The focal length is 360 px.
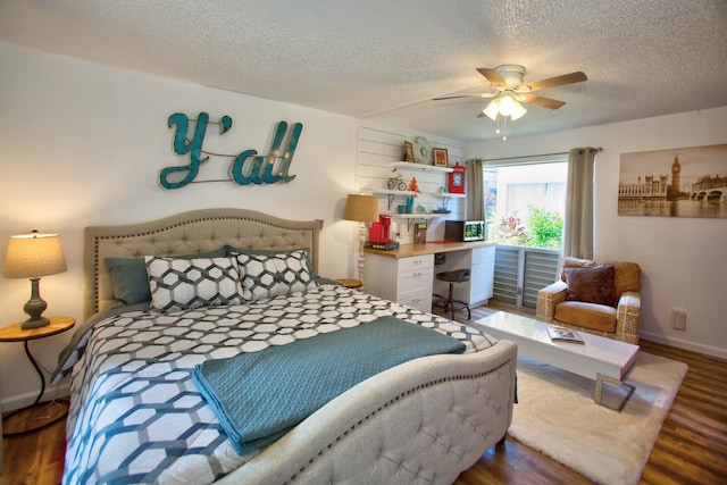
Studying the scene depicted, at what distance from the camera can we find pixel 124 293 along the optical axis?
2.34m

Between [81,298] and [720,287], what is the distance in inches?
213

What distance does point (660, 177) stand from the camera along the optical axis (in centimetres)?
360

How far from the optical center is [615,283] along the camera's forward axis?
11.9 ft

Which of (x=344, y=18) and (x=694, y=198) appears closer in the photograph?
(x=344, y=18)

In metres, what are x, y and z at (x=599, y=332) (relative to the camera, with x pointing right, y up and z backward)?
(2.16, -0.82, -3.26)

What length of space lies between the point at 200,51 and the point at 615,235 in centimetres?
430

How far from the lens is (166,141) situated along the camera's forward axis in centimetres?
274

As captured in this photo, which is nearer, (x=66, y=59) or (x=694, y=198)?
(x=66, y=59)

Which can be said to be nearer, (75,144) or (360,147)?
(75,144)

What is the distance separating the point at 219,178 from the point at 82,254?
1.11 m

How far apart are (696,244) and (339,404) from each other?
13.2 ft

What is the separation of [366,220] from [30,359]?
8.86ft

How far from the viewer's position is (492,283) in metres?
4.99

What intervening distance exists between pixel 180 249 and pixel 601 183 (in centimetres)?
433

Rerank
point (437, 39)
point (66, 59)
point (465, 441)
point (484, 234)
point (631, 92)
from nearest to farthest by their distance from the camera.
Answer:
point (465, 441), point (437, 39), point (66, 59), point (631, 92), point (484, 234)

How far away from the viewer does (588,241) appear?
4.01 meters

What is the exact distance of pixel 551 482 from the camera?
1.83m

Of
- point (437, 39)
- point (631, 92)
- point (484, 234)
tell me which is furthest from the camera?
point (484, 234)

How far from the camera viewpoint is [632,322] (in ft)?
10.0

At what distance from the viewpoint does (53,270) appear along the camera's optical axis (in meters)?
2.13

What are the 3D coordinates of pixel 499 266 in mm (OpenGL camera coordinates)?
(1939, -341, -5078)

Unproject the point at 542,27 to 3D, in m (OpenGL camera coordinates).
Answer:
(0.92, 1.10, -1.82)
